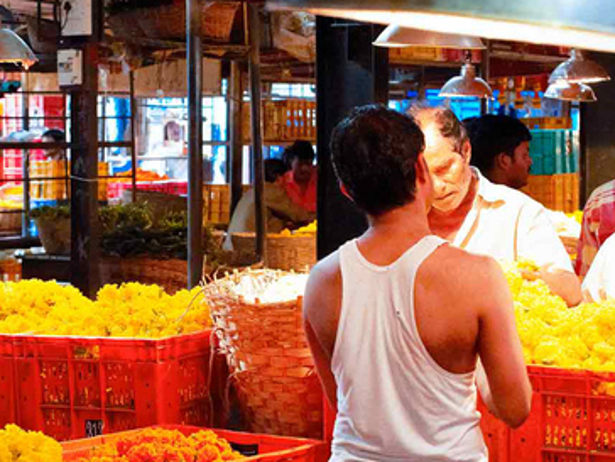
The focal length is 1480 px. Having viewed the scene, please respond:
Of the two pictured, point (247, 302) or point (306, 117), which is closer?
point (247, 302)

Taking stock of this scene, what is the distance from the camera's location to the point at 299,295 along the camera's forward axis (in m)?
5.24

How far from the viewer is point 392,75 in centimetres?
1393

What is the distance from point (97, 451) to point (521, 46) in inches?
304

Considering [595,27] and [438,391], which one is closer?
[595,27]

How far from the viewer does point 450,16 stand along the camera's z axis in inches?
85.8

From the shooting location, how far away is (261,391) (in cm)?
550

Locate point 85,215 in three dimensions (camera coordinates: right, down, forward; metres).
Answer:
(-1.56, -0.11, 10.36)

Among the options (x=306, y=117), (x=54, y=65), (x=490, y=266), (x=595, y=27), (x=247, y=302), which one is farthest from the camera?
(x=306, y=117)

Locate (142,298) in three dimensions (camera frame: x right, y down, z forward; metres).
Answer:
(-0.69, 0.28, 6.22)

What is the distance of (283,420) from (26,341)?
114 centimetres

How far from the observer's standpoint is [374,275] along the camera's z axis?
12.4ft

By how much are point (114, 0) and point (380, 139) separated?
30.7 ft

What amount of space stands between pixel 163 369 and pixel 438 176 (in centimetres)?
132

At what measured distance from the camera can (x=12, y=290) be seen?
256 inches

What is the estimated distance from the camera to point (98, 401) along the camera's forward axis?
5.75 meters

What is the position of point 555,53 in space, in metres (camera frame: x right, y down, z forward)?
(2.13, -1.52, 12.93)

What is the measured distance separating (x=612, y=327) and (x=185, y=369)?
1.64 metres

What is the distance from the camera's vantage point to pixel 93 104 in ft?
33.3

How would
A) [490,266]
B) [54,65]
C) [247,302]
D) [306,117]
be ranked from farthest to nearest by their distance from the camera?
1. [306,117]
2. [54,65]
3. [247,302]
4. [490,266]

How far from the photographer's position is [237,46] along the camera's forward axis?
1154 centimetres

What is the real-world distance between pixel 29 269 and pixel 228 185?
9.27 feet

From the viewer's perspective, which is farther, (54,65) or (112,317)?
(54,65)
